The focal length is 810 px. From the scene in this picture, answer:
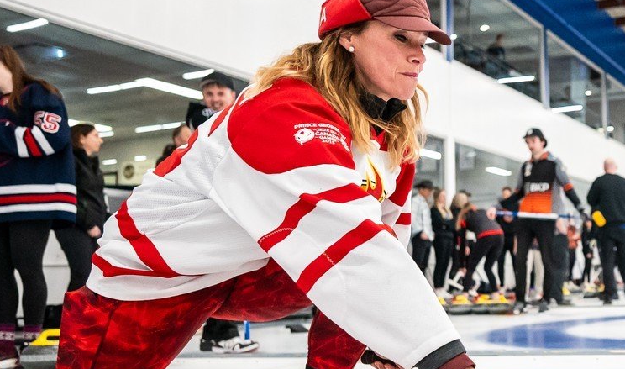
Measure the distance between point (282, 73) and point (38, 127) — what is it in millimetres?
2797

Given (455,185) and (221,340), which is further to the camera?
(455,185)

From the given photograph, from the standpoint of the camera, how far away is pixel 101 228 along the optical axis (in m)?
4.97

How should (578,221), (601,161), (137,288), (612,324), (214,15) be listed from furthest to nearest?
(601,161), (578,221), (214,15), (612,324), (137,288)

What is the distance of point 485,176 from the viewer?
500 inches

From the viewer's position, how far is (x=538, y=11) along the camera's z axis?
562 inches

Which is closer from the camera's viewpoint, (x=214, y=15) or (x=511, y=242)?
(x=214, y=15)

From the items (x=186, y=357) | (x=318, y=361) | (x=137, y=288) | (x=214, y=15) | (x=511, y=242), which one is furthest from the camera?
(x=511, y=242)

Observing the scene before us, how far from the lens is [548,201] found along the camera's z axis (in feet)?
24.0

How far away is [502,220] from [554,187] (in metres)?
2.39

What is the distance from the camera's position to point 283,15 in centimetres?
867

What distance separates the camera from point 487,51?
12852 millimetres

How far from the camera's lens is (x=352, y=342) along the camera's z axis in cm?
165

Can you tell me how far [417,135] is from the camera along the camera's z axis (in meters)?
1.69

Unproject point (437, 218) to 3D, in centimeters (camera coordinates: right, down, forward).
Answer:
(150, 41, 958)

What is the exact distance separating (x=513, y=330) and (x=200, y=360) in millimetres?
2199

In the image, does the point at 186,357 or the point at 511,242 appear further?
the point at 511,242

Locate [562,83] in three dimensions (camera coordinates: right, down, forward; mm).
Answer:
(4967, -2015, 15701)

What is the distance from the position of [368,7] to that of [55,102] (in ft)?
9.43

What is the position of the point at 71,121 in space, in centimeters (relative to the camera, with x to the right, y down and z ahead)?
(-191, -50, 680)

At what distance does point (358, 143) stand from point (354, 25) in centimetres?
21

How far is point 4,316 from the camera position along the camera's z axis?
401 centimetres

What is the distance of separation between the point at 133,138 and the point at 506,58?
8.04 meters
